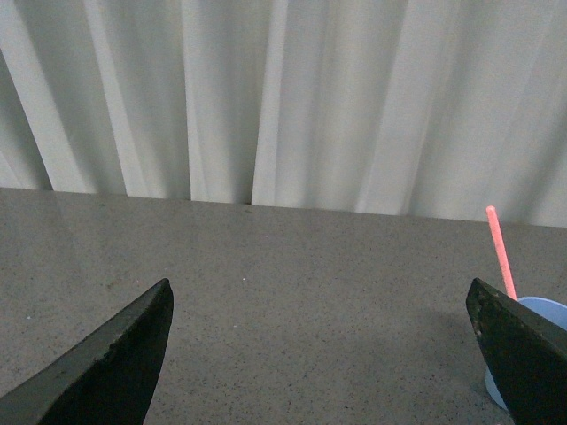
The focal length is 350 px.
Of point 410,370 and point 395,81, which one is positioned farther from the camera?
point 395,81

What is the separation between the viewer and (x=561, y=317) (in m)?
0.341

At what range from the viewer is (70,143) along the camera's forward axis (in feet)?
2.107

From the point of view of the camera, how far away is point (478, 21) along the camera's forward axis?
485 mm

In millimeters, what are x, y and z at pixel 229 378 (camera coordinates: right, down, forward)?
(-57, 168, 367)

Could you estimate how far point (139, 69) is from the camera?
56.5 centimetres

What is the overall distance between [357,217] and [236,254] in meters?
0.242

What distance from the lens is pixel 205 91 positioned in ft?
1.833

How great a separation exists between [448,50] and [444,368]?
434mm

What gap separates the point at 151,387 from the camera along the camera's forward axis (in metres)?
0.087

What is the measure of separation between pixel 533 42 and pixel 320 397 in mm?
538

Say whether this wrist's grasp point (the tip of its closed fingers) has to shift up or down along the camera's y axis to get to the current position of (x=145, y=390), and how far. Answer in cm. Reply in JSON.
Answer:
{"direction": "down", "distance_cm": 2.0}

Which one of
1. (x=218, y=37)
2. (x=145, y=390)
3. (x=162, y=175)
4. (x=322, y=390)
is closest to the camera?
(x=145, y=390)

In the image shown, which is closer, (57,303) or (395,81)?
(57,303)

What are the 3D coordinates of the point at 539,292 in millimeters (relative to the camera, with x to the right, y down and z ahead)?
(357, 105, 488)

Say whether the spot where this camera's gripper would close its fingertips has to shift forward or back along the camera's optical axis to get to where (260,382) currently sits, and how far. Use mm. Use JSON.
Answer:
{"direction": "forward", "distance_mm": 263}

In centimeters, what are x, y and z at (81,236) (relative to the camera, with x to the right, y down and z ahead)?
(-33.6, 3.2, 58.5)

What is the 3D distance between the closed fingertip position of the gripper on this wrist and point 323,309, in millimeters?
368

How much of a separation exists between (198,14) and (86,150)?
35.0cm

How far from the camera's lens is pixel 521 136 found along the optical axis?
0.566 m

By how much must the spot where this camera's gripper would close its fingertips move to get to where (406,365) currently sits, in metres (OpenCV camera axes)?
(0.126, 0.140, 0.282)

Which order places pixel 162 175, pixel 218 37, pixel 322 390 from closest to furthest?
pixel 322 390
pixel 218 37
pixel 162 175

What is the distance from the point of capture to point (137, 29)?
53.6 centimetres

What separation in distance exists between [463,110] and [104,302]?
1.950ft

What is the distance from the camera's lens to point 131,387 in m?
0.078

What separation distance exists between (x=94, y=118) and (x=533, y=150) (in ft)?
2.519

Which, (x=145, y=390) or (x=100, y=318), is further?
(x=100, y=318)
